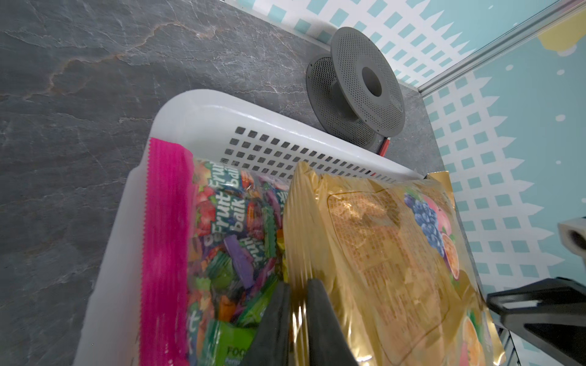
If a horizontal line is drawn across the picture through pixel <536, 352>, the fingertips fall above it.
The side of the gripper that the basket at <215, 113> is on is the left.
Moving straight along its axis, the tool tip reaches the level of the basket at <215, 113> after 3.3 inches.
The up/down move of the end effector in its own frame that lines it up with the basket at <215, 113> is 2.4 inches up.
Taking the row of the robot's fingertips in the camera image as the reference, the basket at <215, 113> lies above it.
